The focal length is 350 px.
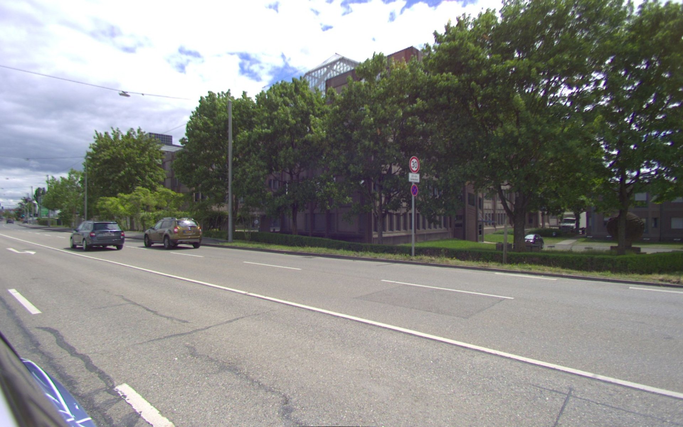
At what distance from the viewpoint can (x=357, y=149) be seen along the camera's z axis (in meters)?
22.9

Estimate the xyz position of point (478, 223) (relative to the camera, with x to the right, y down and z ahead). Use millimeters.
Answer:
(16975, 1292, 42208)

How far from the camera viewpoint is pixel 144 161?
165 ft

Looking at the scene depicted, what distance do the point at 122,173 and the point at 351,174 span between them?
42.4 meters

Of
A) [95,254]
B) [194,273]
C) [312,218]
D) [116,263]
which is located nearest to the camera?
[194,273]

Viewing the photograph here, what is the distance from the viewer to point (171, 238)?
18025 millimetres

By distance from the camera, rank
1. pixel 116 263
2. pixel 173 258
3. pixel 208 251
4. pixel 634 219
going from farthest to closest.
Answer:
pixel 634 219 > pixel 208 251 > pixel 173 258 > pixel 116 263

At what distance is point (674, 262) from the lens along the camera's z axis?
1353cm

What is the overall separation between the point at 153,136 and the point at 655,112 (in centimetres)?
5716

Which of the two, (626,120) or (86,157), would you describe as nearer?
(626,120)

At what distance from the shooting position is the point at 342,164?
19804 mm

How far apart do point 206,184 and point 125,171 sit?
28.9 meters

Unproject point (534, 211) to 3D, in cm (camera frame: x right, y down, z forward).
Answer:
(1641, -5, 2944)

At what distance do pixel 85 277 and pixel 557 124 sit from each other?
1789 centimetres

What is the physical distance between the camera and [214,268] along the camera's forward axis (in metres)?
11.0

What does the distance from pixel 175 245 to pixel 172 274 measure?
8999 mm

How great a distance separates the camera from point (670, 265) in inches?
530

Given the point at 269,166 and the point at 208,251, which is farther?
the point at 269,166

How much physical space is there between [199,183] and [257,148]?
6.35 m

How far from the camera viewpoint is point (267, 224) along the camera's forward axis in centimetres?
3913

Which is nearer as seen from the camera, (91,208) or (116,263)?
(116,263)

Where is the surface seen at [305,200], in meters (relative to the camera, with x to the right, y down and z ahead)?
(-2.09, -0.77, 23.96)

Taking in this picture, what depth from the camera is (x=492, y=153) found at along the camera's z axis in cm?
1705
